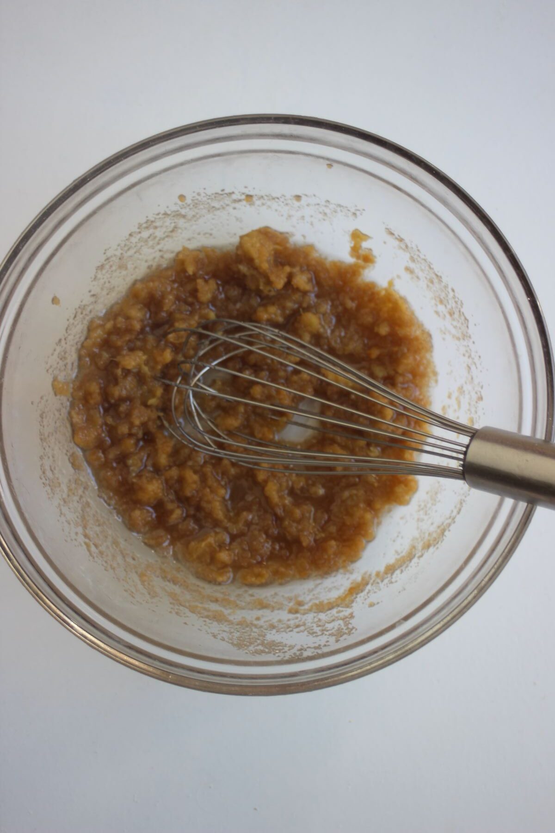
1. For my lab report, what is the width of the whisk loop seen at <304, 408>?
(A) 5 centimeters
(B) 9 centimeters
(A)
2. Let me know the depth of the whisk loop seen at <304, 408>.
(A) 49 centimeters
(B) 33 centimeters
(B)
